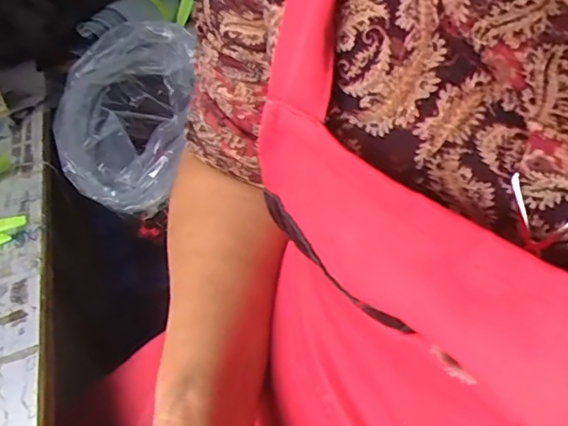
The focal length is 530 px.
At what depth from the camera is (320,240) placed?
7.53 inches

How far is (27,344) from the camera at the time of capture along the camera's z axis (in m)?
0.424

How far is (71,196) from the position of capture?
76.3cm

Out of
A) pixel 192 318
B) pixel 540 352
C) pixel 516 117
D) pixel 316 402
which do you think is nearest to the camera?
pixel 540 352

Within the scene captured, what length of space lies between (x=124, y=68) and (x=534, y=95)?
2.337 feet

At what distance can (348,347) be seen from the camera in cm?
23.9

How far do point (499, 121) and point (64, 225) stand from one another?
70.2 cm

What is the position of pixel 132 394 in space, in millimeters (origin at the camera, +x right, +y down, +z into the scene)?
(-123, 147, 426)

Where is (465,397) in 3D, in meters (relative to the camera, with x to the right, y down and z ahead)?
(0.067, 0.068, 0.194)

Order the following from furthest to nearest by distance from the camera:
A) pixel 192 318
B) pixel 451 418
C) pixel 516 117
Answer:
pixel 192 318, pixel 451 418, pixel 516 117

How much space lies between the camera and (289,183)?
21.4 cm

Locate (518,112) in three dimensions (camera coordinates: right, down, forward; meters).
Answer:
(0.070, -0.030, 0.156)

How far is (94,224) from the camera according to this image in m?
0.802

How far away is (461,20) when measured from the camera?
6.38 inches

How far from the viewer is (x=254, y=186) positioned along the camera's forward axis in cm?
35.1

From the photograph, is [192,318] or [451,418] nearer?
[451,418]

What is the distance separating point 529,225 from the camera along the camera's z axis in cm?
15.9

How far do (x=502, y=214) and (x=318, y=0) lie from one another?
9.3 centimetres

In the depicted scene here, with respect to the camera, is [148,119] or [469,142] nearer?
[469,142]

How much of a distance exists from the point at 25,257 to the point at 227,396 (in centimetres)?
37.0

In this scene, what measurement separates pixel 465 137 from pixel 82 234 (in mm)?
708

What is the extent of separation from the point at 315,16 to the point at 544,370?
5.04 inches

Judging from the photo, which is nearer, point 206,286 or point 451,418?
point 451,418
